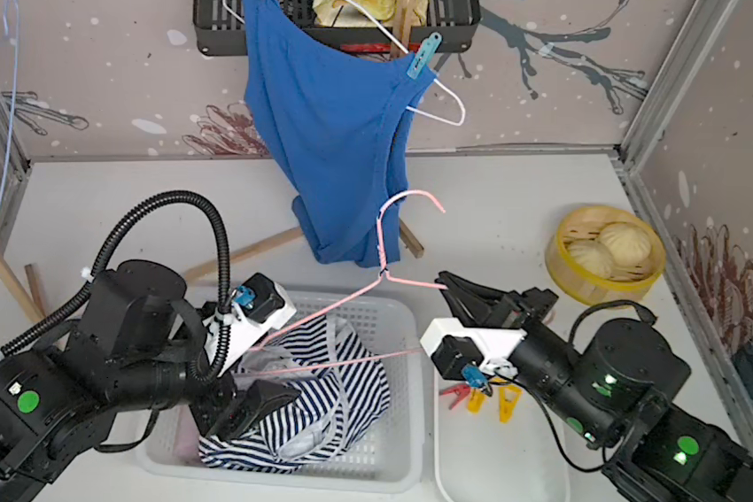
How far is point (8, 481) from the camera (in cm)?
42.6
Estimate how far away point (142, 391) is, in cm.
52.3
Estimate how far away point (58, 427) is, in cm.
43.9
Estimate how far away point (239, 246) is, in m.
1.09
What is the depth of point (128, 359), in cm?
48.9
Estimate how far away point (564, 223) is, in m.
1.10
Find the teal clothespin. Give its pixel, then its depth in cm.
(424, 52), 70.8 cm
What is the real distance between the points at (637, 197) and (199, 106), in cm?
84.7
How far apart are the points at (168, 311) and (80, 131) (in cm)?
82.9
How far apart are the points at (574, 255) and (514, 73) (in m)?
0.37
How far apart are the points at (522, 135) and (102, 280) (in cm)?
101.7
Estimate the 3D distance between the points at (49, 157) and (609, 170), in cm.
108.4
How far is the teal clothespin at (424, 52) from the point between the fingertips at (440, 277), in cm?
24.7
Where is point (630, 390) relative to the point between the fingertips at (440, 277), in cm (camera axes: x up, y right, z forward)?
-6.9, 10.5, -17.4
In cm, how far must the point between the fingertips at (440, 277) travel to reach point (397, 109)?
22.1
